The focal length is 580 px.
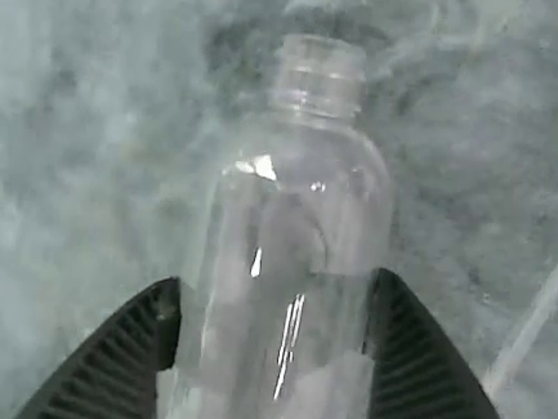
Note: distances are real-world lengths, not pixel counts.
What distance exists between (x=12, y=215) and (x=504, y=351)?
137 millimetres

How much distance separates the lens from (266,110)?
0.458ft

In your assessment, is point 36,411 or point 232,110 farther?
point 232,110

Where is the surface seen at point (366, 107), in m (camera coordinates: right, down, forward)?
(0.021, -0.025, 0.141)

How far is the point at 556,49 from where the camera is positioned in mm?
134

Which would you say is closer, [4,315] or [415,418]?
[415,418]

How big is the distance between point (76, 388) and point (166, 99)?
0.271 feet

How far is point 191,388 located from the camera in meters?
0.142

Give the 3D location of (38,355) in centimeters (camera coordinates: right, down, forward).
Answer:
(-6.8, 4.1, 16.8)

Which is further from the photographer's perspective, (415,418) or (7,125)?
(7,125)

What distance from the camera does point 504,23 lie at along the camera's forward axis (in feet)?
0.445

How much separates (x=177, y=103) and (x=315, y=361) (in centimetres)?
7.5

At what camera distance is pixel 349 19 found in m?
0.142

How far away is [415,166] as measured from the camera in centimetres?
14.2

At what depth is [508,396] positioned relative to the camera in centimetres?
14.8

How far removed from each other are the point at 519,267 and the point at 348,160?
5.2cm

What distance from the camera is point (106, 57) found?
0.155m

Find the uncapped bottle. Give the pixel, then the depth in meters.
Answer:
(290, 217), 0.135 meters
